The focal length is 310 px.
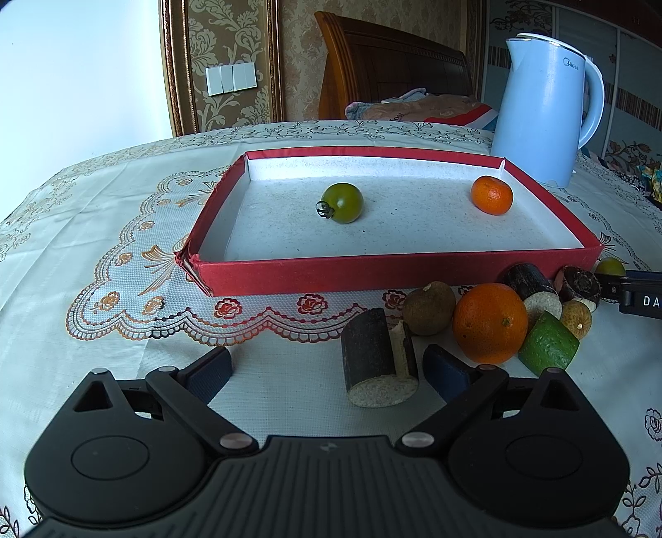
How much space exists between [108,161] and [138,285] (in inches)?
18.24

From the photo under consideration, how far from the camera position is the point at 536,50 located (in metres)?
0.272

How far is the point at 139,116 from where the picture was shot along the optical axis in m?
0.644

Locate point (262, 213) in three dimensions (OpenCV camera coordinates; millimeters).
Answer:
(-58, -55, 268)

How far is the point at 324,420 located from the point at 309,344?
4.5 centimetres

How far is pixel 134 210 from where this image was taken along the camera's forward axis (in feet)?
0.948

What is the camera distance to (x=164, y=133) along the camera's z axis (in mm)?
714

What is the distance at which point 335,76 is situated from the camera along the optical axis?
1005 millimetres

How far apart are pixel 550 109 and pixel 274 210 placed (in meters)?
0.411

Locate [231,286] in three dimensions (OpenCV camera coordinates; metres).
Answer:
(-0.057, 0.006, 0.180)

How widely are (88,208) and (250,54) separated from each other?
759 millimetres

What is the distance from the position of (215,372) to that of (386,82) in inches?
57.54

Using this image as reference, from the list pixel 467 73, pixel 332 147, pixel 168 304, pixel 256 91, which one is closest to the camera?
pixel 168 304

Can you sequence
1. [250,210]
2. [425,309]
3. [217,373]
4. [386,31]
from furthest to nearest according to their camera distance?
[386,31] > [250,210] > [425,309] > [217,373]

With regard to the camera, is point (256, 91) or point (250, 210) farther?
point (256, 91)

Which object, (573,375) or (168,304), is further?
(168,304)

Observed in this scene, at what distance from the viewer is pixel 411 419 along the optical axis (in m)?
0.129

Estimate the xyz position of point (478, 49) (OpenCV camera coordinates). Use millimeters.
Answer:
(1521, -2272, 2215)

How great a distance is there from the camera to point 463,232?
0.246 m

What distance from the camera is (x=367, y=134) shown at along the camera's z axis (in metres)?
0.487

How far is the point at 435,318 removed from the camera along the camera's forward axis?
154 mm

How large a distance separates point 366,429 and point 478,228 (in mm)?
204
